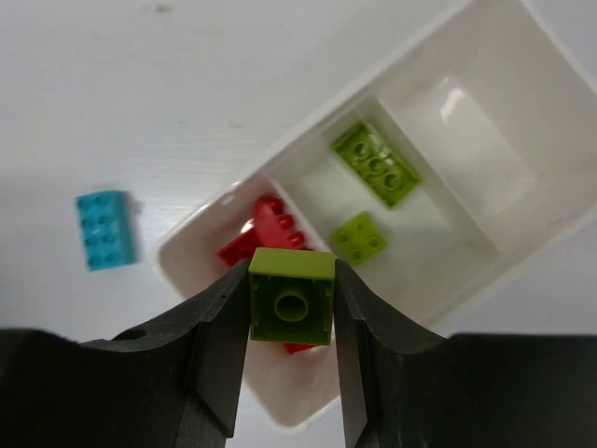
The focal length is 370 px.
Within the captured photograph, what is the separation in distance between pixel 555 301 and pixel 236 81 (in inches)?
12.45

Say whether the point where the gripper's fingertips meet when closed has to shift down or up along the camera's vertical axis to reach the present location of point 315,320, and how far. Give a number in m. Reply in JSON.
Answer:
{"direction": "down", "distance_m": 0.018}

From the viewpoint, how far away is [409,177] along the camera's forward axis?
0.896ft

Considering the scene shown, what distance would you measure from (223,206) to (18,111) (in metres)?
0.240

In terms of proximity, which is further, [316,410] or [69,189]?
[69,189]

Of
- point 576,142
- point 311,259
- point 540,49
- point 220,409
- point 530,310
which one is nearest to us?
point 220,409

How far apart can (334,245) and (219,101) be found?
15.5 cm

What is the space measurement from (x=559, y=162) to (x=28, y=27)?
17.65 inches

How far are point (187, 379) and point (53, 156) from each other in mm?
334

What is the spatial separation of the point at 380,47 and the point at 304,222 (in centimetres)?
16.6

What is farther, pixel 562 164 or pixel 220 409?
pixel 562 164

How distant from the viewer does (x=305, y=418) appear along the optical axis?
8.49 inches

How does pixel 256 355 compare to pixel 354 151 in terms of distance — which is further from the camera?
pixel 354 151

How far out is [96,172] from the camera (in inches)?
12.50

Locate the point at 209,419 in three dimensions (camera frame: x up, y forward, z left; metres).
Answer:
(-0.046, 0.084, 0.022)

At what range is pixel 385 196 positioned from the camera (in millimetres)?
279

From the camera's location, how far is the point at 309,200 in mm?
299

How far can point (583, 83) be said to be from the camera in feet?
0.657

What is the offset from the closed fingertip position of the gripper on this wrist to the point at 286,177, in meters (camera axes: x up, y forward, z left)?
(0.051, 0.119, 0.009)

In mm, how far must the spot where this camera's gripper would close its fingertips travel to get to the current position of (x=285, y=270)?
20

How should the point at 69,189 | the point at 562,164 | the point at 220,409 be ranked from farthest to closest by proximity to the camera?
the point at 69,189 → the point at 562,164 → the point at 220,409

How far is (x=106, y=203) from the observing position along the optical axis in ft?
0.978

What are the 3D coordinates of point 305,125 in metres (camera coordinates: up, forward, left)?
(0.055, 0.211, 0.001)

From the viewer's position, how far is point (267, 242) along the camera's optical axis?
26.9 centimetres

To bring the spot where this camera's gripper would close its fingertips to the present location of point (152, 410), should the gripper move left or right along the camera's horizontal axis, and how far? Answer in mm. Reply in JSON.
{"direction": "left", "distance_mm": 19}

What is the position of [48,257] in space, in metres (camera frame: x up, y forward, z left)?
(-0.032, 0.322, 0.229)

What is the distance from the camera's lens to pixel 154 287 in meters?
0.315
